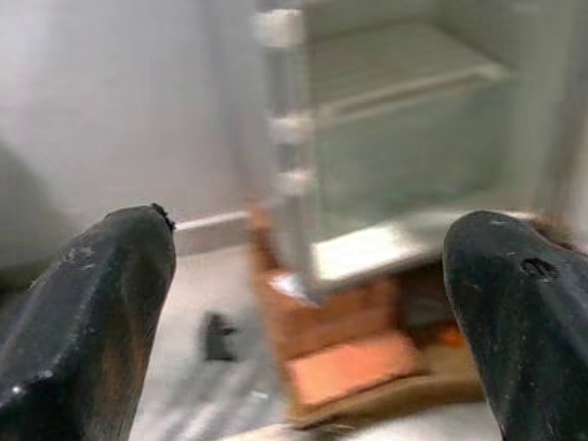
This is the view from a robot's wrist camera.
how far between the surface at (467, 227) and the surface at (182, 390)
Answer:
As the crow flies, the surface at (467, 227) to the surface at (182, 390) is 99.5 centimetres.
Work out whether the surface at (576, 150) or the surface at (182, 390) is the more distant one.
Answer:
Comparing how far the surface at (576, 150) and the surface at (182, 390) are from the camera, the farther is the surface at (182, 390).
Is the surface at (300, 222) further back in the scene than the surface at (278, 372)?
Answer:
no
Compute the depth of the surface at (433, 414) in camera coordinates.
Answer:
The surface at (433, 414) appears at a camera distance of 93.0 centimetres.
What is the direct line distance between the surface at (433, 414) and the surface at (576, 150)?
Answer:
The vector from the surface at (433, 414) to the surface at (576, 150) has a length of 48.2 centimetres.
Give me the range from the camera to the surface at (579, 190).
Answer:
The camera's distance to the surface at (579, 190) comes out to 78.4 centimetres.
